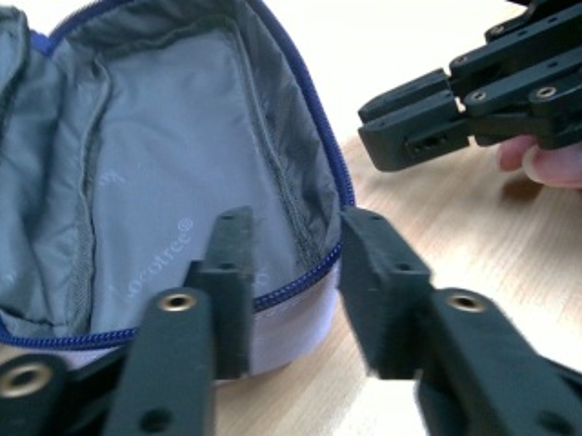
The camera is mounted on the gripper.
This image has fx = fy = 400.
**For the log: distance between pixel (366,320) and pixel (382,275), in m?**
Around 0.013 meters.

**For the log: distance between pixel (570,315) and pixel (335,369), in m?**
Around 0.102 meters.

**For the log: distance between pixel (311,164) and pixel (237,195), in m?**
Around 0.043 meters.

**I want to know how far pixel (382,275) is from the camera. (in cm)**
Close to 7.6 centimeters.

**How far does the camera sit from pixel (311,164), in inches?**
I'd say 6.5 inches.

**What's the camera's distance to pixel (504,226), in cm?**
It's roughly 19.9 centimeters from the lens.

